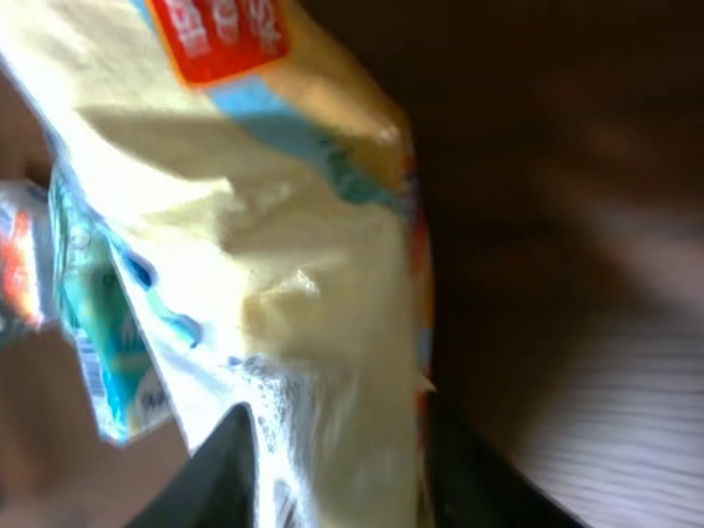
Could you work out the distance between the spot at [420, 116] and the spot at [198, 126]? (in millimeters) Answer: 66 millimetres
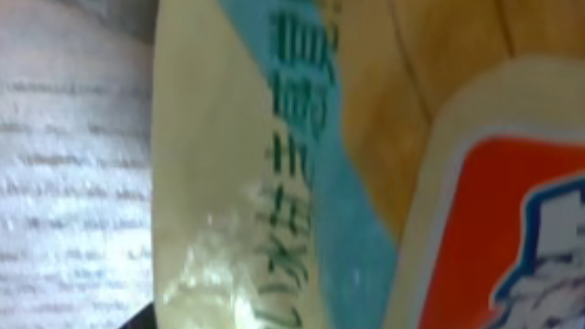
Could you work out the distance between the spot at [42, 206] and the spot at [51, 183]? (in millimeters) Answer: 4 millimetres
